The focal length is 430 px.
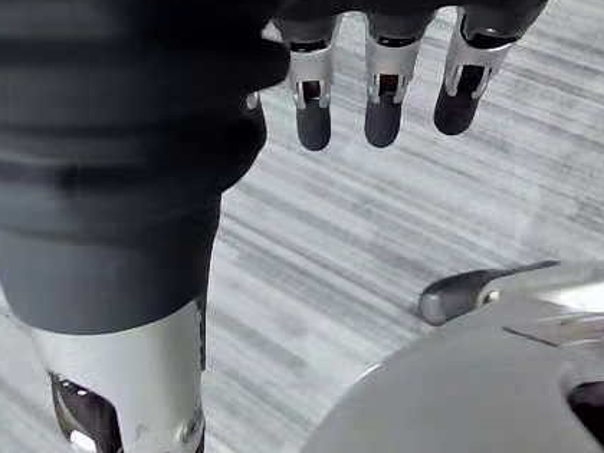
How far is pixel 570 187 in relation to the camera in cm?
56.4

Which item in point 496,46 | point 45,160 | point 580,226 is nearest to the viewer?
point 45,160

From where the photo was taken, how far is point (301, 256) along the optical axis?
64.8cm

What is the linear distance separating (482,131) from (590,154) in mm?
140

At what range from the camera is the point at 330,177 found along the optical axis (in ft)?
2.148

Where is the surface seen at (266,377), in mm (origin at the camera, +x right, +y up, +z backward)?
(-52, -228, -648)

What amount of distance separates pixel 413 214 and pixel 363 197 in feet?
0.251

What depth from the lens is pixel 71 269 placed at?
0.062 metres

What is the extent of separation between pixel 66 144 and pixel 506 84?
657 mm

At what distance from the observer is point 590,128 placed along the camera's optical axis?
22.20 inches

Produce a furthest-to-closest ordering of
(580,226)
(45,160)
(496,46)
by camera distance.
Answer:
1. (580,226)
2. (496,46)
3. (45,160)

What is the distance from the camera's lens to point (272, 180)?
0.668 meters

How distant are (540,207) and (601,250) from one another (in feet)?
0.308

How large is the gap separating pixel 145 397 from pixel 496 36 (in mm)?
137

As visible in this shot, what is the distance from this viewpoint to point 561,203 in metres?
0.566

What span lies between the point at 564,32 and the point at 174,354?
69.5 cm

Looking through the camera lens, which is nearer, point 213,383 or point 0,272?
point 0,272

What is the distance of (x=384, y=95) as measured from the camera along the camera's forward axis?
18.8 cm

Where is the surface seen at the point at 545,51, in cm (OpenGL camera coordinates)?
(33.4, 24.0, -58.8)

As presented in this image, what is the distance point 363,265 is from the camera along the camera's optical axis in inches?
24.43

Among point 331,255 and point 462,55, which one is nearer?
point 462,55

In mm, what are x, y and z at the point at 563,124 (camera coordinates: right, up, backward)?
(351, 137, -573)
